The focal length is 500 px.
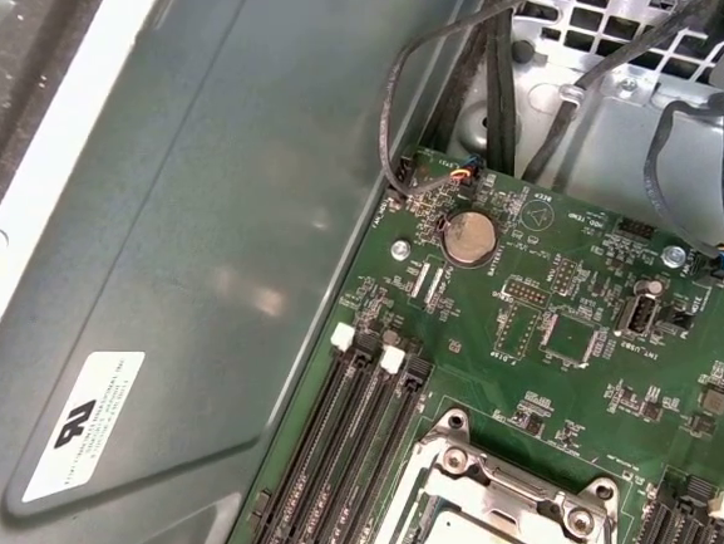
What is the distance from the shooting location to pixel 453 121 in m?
0.17

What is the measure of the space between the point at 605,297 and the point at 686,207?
0.05 m

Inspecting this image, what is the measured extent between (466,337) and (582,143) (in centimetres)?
8.1

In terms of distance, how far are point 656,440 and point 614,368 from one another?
0.02m

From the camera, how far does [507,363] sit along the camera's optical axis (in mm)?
147

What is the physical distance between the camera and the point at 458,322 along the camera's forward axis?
15.2 centimetres

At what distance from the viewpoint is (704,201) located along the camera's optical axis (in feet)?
0.54

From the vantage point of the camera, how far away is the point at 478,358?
0.15 m

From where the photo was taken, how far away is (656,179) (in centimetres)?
16.6

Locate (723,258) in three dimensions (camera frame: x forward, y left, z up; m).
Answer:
(0.138, -0.103, 0.004)

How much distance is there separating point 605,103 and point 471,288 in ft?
0.27

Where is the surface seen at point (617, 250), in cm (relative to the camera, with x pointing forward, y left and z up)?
(14.5, -7.6, 0.6)

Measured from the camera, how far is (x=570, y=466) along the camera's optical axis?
14.1 centimetres

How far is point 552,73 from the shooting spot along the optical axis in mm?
170

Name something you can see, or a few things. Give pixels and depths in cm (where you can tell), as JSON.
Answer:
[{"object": "silver cpu cover", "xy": [510, 484]}, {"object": "coin battery", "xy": [469, 238], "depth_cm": 15.2}]
